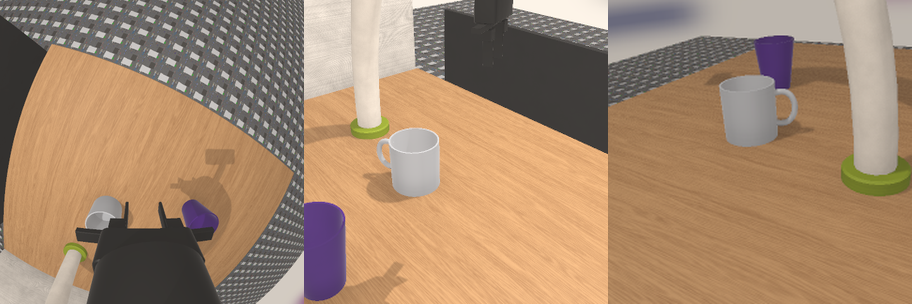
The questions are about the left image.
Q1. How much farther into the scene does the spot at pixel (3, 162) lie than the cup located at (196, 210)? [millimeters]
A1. 95

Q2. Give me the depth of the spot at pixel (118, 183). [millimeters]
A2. 460

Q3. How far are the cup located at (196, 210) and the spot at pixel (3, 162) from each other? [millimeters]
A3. 779

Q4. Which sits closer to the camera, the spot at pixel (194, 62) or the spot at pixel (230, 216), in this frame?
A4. spot at pixel (230, 216)

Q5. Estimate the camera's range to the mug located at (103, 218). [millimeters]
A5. 469

